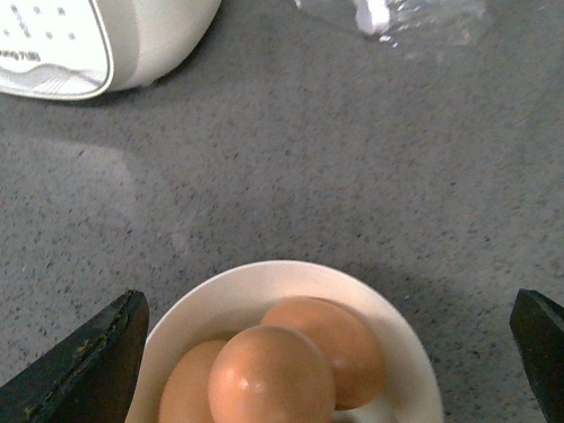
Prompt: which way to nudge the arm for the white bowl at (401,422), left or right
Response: Right.

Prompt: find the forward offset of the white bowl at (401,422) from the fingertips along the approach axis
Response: Roughly 0.033 m.

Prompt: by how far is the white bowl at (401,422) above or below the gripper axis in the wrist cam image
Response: Down 0.093 m.

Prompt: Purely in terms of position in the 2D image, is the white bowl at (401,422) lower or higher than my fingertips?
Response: Lower.

